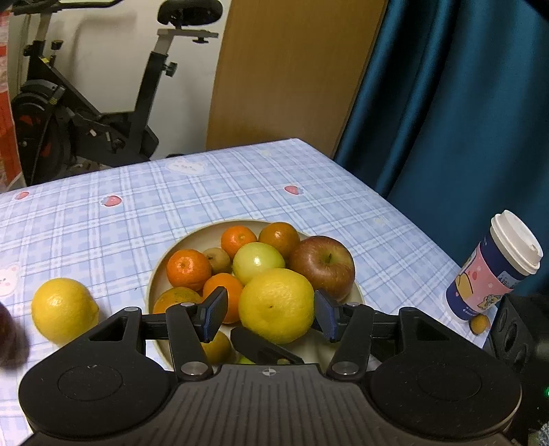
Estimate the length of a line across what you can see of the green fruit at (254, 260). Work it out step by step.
True size ≈ 4.2 cm
Endpoints: (232, 270), (277, 250)
Size in the image = √((277 − 232)² + (270 − 250)²) = 49 px
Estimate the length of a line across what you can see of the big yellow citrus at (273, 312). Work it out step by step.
True size ≈ 4.4 cm
Endpoints: (261, 336), (295, 272)
Size in the image = √((295 − 261)² + (336 − 272)²) = 72 px
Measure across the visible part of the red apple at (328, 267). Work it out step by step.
True size ≈ 6.1 cm
Endpoints: (299, 242), (351, 287)
Size in the image = √((351 − 299)² + (287 − 242)²) = 69 px
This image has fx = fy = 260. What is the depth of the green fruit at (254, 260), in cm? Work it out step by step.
Depth = focal length × true size / size in the image = 260 × 4.2 / 49 = 22.3 cm
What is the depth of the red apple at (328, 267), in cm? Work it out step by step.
Depth = focal length × true size / size in the image = 260 × 6.1 / 69 = 23.0 cm
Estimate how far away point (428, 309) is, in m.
0.268
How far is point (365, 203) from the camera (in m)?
0.420
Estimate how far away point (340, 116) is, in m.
0.544
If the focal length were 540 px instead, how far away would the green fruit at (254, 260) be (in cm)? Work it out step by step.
Depth = focal length × true size / size in the image = 540 × 4.2 / 49 = 46.3 cm
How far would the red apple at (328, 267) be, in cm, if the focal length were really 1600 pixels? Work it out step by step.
Depth = focal length × true size / size in the image = 1600 × 6.1 / 69 = 141.4 cm
